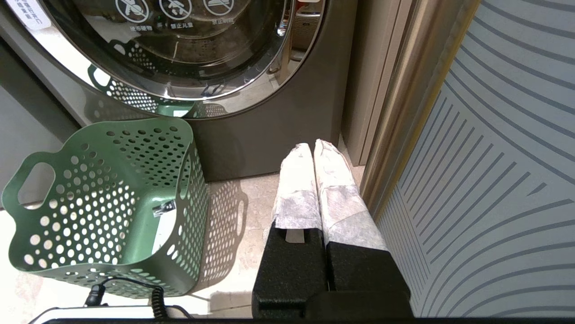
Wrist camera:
**Do you think the beige wall panel seen at 366,99 or the surface at 528,16 is closer to the camera?**
the surface at 528,16

**Do you think the surface at 212,226 or the surface at 289,62 is closer to the camera?**
the surface at 289,62

**Do you think the surface at 452,250 or the surface at 269,108 is closer to the camera?**
the surface at 452,250

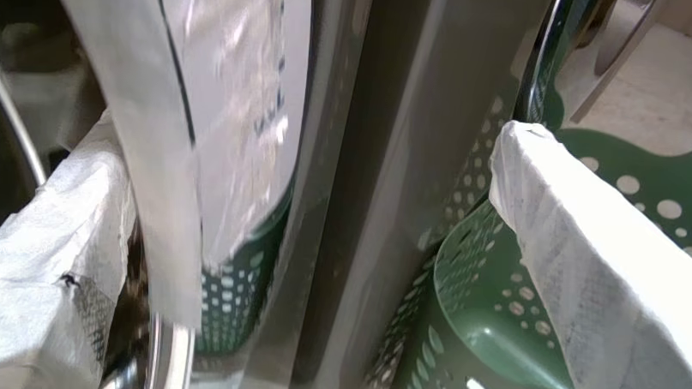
**Do you think the door tag seen at 138,140 or the surface at 183,312 is closer to the camera?**
the door tag seen at 138,140

**Do you think the surface at 262,164 or the surface at 182,48 is closer to the camera?**
the surface at 182,48

**Do you think the surface at 519,326 or the surface at 264,125 is closer to the camera?**
the surface at 264,125

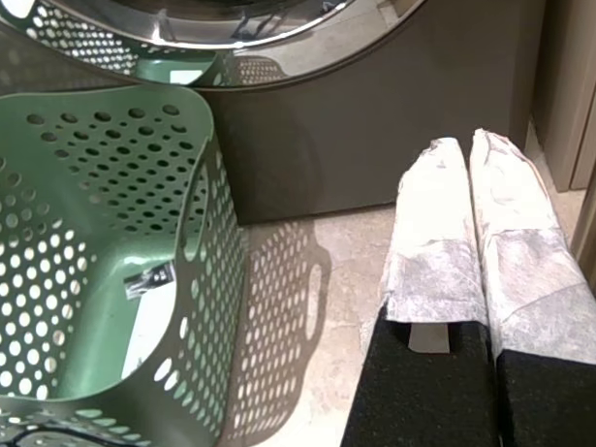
**Do you think the basket seen at 36,267 or the surface at 454,6 is closer to the camera?**
the surface at 454,6

**Do you think the surface at 531,52 or the surface at 149,262 is closer to the camera?**
the surface at 531,52

**Do you think the surface at 293,415 or the surface at 418,53 is closer to the camera?**
the surface at 418,53

